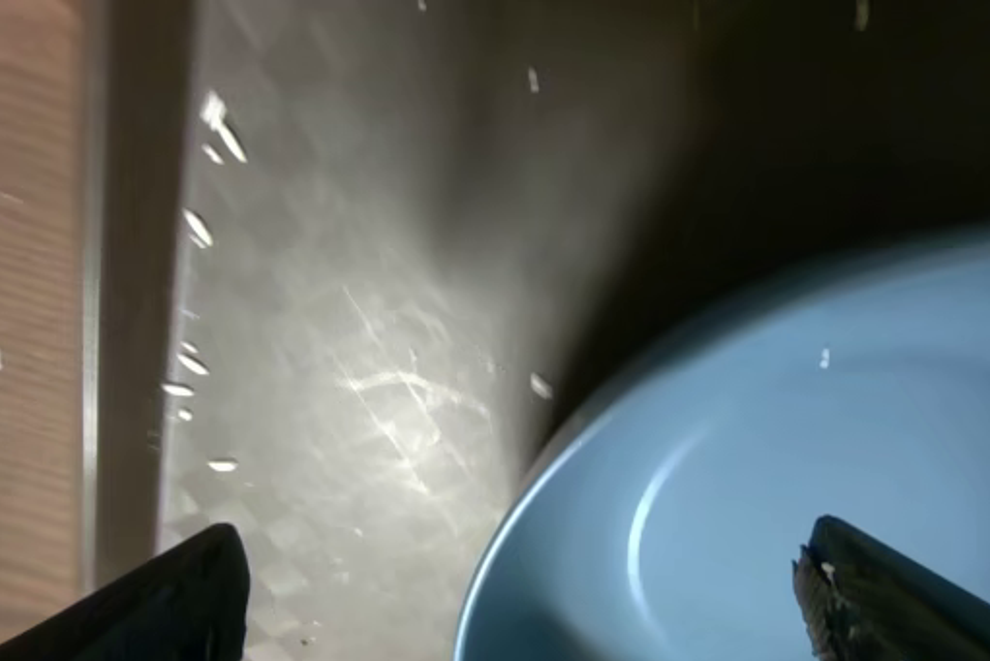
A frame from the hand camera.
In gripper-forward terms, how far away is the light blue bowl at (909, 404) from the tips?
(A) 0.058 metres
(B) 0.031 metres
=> A
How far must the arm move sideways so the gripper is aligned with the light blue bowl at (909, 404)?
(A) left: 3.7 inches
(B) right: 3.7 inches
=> B
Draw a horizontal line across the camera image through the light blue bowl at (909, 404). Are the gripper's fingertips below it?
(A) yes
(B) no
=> A
